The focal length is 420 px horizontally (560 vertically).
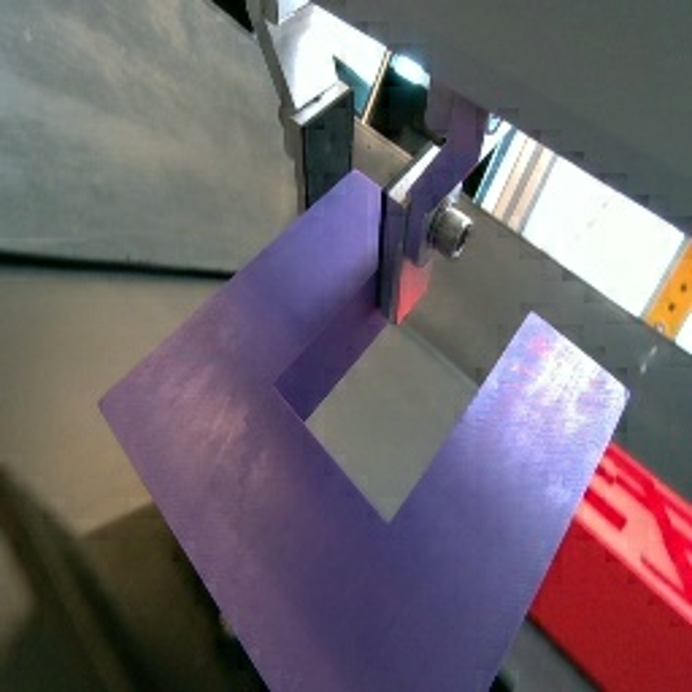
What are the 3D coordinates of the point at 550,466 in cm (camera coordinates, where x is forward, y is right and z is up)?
(14.5, 7.3, -3.1)

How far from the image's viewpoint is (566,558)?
222 mm

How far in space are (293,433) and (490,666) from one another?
0.265ft

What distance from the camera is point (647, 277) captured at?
3.847ft

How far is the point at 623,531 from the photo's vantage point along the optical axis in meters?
0.273

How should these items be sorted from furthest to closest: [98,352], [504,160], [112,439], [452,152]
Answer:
[504,160], [98,352], [112,439], [452,152]

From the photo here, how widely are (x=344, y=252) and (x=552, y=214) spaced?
1.428 metres

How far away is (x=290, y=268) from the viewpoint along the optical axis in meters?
0.187

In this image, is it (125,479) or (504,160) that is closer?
(125,479)

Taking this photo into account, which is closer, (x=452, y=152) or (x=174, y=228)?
(x=452, y=152)

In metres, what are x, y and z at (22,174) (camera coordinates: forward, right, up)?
(0.231, -0.175, 0.071)

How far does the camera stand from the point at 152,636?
12.2 centimetres

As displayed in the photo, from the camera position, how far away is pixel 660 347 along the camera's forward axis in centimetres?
46.2

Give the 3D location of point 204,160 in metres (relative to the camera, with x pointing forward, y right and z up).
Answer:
(0.357, -0.114, 0.118)

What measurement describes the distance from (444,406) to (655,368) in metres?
0.252

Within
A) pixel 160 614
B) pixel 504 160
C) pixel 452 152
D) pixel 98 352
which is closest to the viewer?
pixel 160 614

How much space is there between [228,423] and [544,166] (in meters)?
1.521

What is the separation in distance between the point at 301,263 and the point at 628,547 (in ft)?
0.681

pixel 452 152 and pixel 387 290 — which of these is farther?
pixel 387 290

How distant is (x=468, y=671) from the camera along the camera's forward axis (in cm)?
11.7

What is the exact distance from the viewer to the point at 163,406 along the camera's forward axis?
0.511ft

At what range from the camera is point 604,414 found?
15.5cm

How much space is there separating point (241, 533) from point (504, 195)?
1.508 metres
